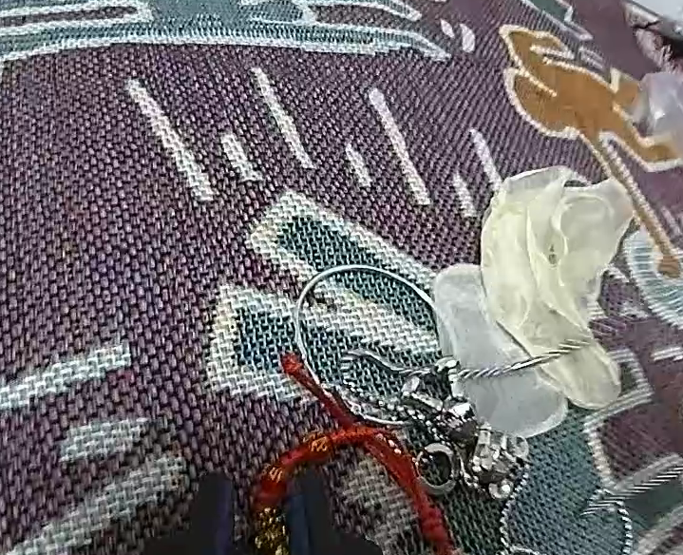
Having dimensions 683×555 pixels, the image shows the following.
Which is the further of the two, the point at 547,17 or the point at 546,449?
the point at 547,17

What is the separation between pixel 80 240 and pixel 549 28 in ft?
1.162

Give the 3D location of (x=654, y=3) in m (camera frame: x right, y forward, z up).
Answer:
(0.549, 0.825, 0.477)

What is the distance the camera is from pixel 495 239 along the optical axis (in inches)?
7.22

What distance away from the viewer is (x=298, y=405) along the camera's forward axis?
0.469ft

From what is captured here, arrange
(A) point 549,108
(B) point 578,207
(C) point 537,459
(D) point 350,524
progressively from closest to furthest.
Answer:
(D) point 350,524, (C) point 537,459, (B) point 578,207, (A) point 549,108

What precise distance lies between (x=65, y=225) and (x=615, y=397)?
0.186m

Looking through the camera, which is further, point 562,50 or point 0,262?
point 562,50

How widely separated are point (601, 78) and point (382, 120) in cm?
21.9

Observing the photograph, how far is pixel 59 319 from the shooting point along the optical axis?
131 mm

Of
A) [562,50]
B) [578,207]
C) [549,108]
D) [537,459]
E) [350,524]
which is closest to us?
[350,524]

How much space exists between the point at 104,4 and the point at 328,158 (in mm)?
118

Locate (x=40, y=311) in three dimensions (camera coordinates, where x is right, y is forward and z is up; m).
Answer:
(-0.074, 0.131, -0.007)

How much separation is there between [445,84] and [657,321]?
0.141 metres

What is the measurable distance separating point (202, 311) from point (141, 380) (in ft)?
0.084

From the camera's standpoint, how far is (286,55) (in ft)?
0.750

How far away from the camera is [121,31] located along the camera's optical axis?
203 millimetres

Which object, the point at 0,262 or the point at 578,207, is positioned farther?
the point at 578,207

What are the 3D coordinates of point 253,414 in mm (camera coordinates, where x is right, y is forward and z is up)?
(-21, 137, -33)

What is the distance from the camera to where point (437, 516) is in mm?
132

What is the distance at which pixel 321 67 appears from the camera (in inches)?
9.10

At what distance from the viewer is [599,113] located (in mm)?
316

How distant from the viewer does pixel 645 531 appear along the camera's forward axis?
16.2 centimetres
